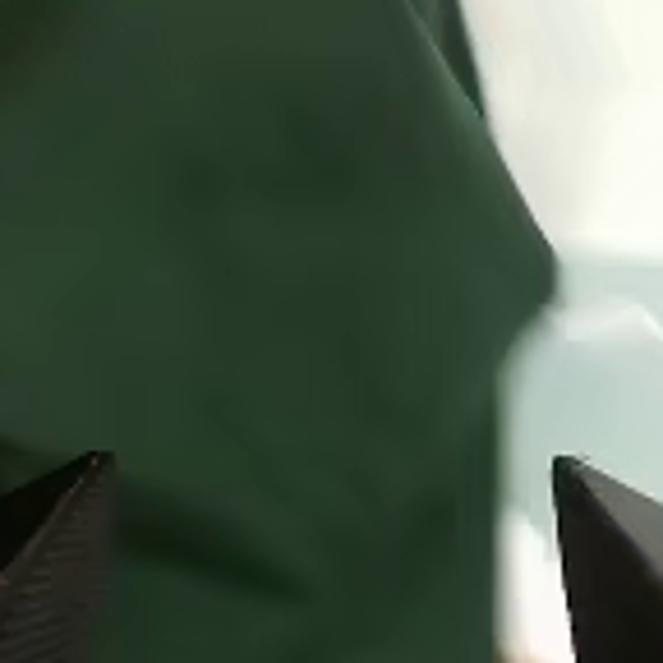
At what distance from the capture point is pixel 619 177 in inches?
11.71

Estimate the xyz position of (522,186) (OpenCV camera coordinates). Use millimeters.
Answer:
(52, -39, 298)

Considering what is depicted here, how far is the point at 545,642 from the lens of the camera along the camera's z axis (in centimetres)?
31.3

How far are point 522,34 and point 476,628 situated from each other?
0.165 meters

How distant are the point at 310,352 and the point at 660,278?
3.85 inches

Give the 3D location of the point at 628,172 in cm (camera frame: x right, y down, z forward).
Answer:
(8.0, -4.3, 29.7)

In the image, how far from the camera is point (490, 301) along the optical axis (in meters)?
0.301

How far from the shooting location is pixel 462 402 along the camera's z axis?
30.5 cm

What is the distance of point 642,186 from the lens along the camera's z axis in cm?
29.8

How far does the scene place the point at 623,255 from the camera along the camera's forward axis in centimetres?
30.0

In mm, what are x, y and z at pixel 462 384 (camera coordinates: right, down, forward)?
(36, 15, 304)

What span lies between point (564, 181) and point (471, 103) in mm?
33

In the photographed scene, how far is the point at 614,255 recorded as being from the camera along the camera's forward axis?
0.300 meters

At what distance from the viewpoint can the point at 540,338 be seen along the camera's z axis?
303 mm

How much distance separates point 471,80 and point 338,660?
0.166 meters

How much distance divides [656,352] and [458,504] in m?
0.069

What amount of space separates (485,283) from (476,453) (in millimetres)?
48

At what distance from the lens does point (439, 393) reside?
304mm
